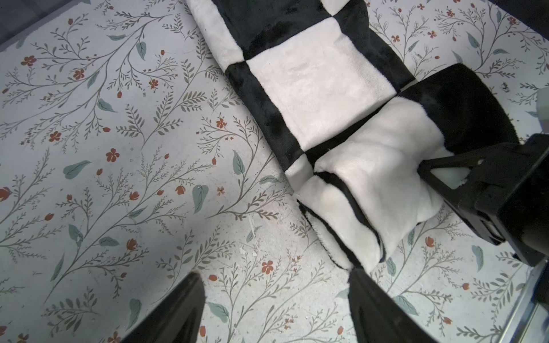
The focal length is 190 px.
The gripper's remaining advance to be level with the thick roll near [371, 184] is 3.7 inches.
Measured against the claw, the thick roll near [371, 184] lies right.
